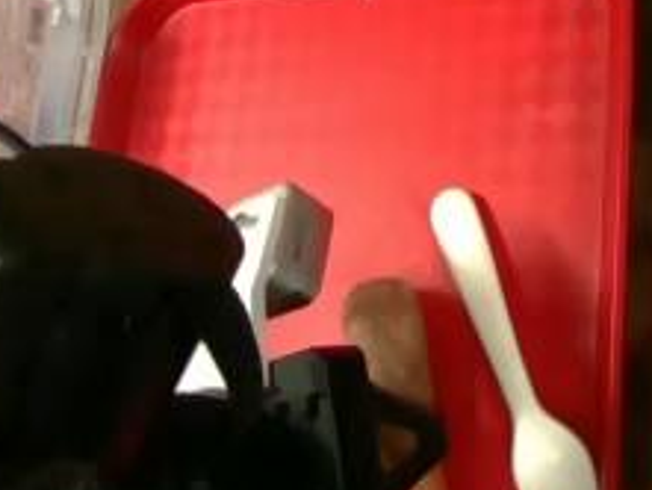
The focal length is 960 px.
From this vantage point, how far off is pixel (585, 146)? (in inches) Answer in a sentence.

The estimated depth of pixel (585, 146) from the camera is 15.6 in.

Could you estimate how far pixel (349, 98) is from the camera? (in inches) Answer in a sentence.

The z-distance from the camera to pixel (349, 98) is 18.5 in.

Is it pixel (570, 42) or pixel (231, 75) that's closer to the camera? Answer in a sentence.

Between pixel (231, 75) and pixel (570, 42), the nearer to the camera turns out to be pixel (570, 42).

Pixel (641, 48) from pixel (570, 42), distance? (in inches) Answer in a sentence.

In the real scene, pixel (641, 48) and pixel (570, 42) are separated by 1.3 in, point to point.

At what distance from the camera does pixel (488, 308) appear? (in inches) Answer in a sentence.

The camera is separated from pixel (488, 308) by 15.8 in.

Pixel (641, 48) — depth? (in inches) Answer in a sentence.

The depth of pixel (641, 48) is 15.3 in.

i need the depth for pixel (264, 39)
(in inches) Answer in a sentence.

The camera is separated from pixel (264, 39) by 20.0 in.

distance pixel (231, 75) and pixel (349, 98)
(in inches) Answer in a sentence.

The distance from pixel (231, 75) to pixel (349, 98) is 3.0 in.

